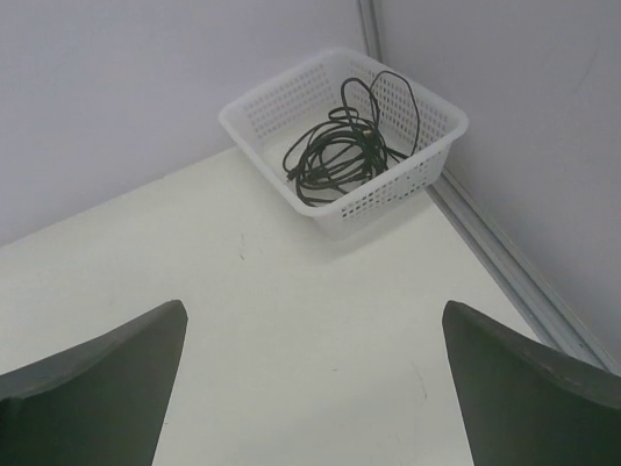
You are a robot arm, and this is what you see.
the metal rail at 511,273 camera depth	561 mm
range to the white table at 291,356	557 mm
depth offset the white perforated plastic basket at 388,193 relative to the spot at pixel 548,187	132 mm
